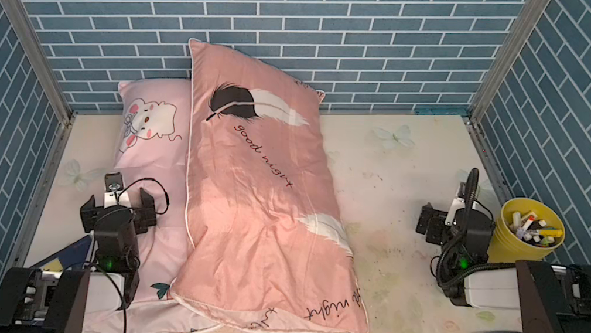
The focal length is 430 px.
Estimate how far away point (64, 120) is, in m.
1.258
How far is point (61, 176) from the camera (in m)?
1.092
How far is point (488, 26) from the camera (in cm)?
106.0
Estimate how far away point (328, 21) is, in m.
1.048
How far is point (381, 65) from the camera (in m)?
1.154
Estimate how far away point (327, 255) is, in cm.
88.4
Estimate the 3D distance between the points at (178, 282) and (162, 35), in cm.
60.6
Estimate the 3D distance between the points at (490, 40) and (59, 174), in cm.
114.5
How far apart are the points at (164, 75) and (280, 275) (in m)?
0.626
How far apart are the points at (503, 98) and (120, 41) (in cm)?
101.6
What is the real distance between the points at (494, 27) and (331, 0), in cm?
41.9
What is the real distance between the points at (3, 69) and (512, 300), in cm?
106.7
